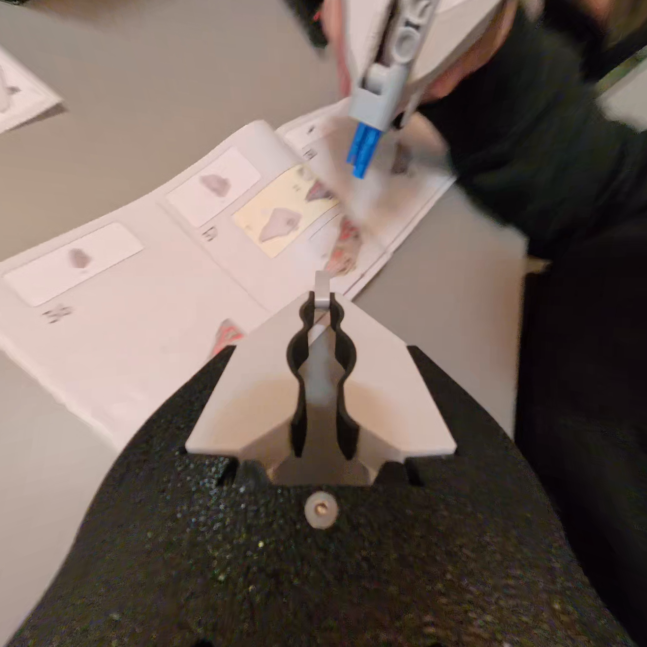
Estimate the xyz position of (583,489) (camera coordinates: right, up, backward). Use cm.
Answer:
(18.2, -11.6, -19.0)

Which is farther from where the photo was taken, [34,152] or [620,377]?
[620,377]

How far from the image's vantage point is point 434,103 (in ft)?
0.752

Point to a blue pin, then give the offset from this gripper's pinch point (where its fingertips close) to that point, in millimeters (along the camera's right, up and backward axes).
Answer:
(362, 150), offset (14, 47, 56)

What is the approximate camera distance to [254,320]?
158 mm

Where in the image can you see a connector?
(378, 94)

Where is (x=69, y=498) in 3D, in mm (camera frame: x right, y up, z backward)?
(-101, -70, -108)

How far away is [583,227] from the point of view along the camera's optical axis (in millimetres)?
278

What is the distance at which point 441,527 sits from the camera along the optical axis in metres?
0.048

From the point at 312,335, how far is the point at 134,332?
94 mm

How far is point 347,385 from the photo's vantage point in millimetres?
80

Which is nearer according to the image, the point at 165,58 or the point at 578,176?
the point at 165,58

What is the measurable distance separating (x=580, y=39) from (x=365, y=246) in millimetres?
1118

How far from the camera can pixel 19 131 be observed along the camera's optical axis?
14.2 cm

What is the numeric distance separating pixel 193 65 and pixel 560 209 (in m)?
0.344

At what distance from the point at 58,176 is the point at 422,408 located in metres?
0.206

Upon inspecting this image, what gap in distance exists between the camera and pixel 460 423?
7.0cm

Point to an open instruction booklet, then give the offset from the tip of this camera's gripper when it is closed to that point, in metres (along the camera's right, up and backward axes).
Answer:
(175, 245), offset (-0.084, 0.030, -0.001)

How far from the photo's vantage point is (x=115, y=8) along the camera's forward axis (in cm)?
18.8

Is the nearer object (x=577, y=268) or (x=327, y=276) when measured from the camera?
(x=327, y=276)
